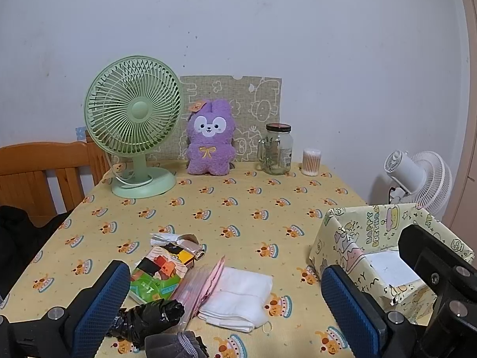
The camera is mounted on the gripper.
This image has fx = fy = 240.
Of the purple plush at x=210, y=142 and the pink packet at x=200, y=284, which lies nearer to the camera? The pink packet.
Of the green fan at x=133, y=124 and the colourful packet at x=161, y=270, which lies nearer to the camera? The colourful packet.
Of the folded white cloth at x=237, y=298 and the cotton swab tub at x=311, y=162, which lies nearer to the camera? The folded white cloth.
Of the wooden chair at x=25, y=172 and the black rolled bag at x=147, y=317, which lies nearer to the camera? The black rolled bag.
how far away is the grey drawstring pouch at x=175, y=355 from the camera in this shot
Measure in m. About 0.186m from the camera.
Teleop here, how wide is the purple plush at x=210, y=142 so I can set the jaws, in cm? Somewhere near 13.2cm.
